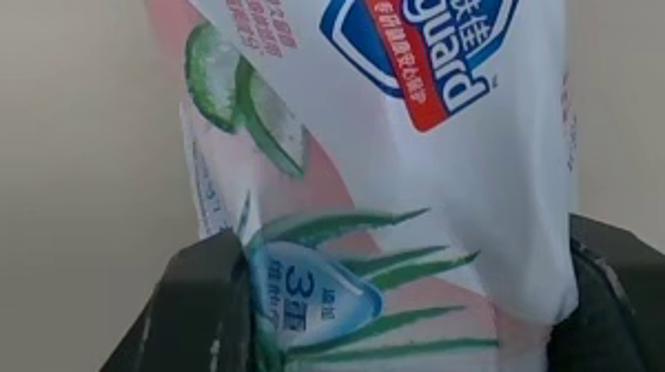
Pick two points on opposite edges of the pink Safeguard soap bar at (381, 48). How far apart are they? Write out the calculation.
Real span ≈ 3.8 cm
Opposite edges: (180, 81), (563, 19)
Span in the image = √((563 - 180)² + (81 - 19)²) = 388 px
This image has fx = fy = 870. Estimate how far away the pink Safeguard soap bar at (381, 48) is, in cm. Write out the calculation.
Distance from the camera = focal length × real span / span in the image = 870 × 3.8 / 388 = 8.5 cm
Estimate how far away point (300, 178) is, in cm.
8.2
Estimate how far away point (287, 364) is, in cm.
8.0
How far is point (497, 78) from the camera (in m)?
0.081
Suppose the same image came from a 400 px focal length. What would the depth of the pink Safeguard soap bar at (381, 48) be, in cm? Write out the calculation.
Distance from the camera = focal length × real span / span in the image = 400 × 3.8 / 388 = 3.9 cm
